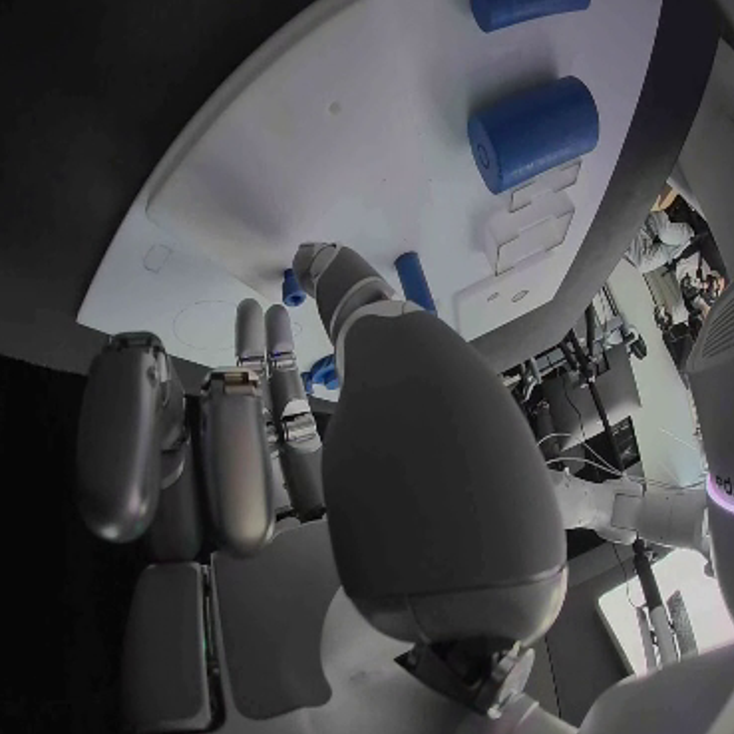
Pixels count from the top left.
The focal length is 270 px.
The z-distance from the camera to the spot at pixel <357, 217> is 0.130 m.
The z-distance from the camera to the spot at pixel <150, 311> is 0.135 m.
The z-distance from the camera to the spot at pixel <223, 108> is 0.066 m.
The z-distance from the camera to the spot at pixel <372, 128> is 0.094 m.
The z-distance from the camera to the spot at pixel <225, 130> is 0.071 m.
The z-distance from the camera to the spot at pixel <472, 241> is 0.189 m.
